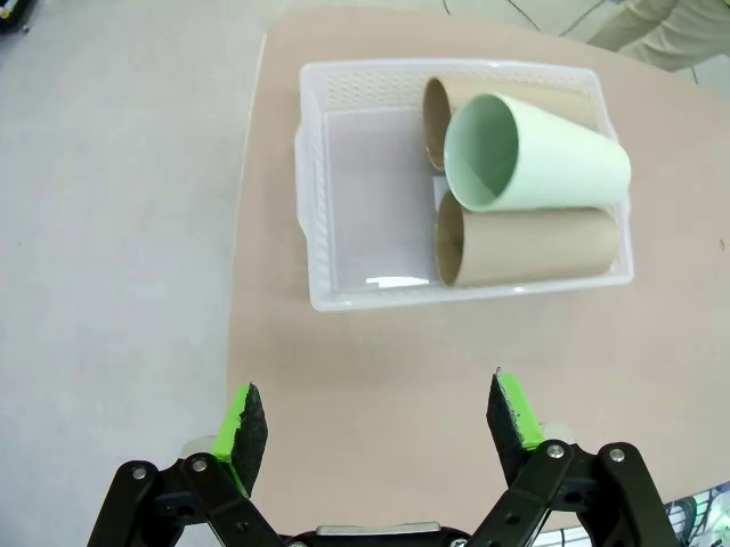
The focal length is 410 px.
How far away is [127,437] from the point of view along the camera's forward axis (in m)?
0.932

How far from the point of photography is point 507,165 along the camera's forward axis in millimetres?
314

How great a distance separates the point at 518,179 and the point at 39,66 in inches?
62.07

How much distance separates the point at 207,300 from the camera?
948mm

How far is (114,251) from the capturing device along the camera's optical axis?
94.9cm

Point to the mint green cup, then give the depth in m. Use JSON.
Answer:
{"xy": [536, 154], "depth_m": 0.242}

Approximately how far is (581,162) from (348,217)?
0.218m

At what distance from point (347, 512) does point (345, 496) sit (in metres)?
0.020

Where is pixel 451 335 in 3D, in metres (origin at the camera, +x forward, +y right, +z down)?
(0.393, 0.084, 0.054)

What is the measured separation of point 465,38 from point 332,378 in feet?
1.299

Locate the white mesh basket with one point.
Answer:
[314, 184]

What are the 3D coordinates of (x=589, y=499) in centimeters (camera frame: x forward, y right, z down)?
(8.9, 6.1, 6.0)

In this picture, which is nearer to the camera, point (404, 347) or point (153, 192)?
point (404, 347)

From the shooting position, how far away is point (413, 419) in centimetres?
39.0

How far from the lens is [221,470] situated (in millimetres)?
94

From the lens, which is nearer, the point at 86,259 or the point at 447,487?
the point at 447,487

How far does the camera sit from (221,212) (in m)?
0.956

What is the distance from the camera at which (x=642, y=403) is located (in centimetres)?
39.4

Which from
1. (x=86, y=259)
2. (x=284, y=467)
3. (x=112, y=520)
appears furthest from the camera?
(x=86, y=259)
